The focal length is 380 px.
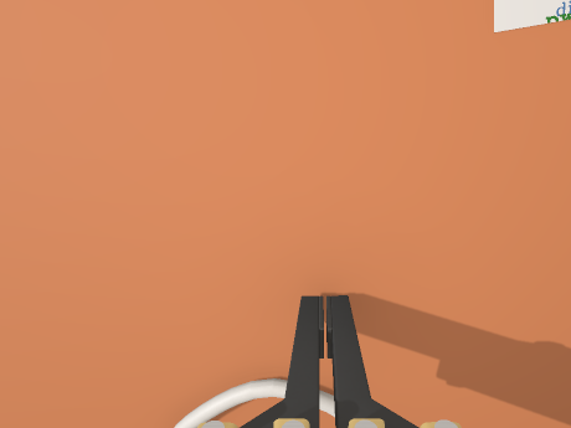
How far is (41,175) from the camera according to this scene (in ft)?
0.41

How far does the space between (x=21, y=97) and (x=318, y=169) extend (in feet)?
0.29

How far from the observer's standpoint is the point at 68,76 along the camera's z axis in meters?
0.12

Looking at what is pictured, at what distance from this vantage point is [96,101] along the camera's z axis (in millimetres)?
117

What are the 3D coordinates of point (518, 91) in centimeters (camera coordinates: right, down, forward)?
(6.3, -3.3, 9.9)

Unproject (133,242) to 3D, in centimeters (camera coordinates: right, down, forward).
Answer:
(-4.9, 1.0, 12.7)

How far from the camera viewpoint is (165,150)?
0.12 meters

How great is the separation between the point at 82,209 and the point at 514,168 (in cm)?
13.2

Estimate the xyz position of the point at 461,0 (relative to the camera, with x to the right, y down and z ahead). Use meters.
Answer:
(0.045, -0.054, 0.097)

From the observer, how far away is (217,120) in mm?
113

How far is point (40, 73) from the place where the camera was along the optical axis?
11.7cm

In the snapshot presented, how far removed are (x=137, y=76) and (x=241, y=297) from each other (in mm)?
73

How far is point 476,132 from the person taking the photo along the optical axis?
0.10 meters

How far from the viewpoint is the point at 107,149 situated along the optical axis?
4.74 inches

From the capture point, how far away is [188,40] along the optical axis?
10.9 centimetres
